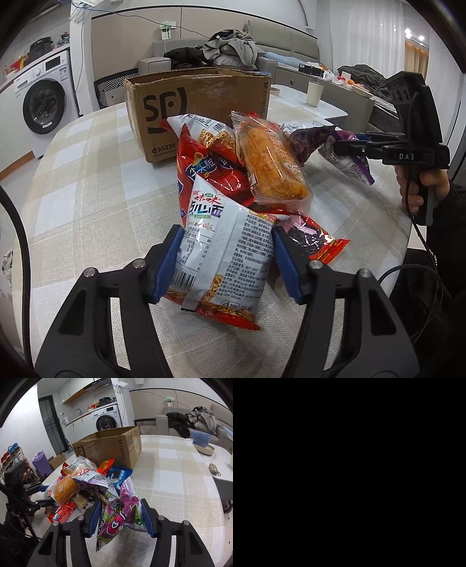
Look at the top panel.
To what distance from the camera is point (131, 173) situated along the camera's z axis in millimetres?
247

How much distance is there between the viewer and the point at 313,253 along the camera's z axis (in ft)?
0.465

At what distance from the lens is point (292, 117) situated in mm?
460

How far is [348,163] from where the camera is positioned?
0.214 m

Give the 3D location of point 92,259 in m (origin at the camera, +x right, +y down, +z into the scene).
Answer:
(-0.147, 0.082, 0.137)

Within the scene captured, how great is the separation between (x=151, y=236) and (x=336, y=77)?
181.8 centimetres

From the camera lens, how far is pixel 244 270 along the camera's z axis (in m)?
0.101

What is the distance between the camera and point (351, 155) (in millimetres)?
204

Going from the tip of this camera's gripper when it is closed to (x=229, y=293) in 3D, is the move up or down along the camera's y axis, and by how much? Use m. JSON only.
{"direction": "down", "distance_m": 0.034}

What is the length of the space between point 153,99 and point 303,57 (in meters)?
4.016

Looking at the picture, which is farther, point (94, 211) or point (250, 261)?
point (94, 211)

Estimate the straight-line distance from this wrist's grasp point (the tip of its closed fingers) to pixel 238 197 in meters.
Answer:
0.039

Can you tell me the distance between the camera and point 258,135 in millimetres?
163

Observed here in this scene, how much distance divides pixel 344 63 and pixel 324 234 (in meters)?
4.266

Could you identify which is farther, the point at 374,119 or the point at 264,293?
the point at 374,119

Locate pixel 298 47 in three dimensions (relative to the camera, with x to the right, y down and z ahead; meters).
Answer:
(1.430, -2.806, 2.636)

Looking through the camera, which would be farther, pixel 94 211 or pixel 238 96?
pixel 238 96

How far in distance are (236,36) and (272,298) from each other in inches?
102.79

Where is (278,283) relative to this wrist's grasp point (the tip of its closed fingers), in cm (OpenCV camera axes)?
(4.6, 5.8, 1.2)

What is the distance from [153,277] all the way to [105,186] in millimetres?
222

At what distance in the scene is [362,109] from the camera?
42.33 inches

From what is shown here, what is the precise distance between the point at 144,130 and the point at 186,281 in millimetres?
200

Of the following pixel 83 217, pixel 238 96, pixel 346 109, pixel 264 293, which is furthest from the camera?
pixel 346 109

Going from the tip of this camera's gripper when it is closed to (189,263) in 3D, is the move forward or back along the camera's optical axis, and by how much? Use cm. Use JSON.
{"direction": "back", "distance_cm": 3.6}

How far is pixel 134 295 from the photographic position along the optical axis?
0.053 meters

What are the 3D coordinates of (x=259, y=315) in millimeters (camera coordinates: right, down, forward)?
(27, 113, 120)

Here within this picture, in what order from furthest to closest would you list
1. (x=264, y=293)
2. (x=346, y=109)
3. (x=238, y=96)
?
(x=346, y=109)
(x=238, y=96)
(x=264, y=293)
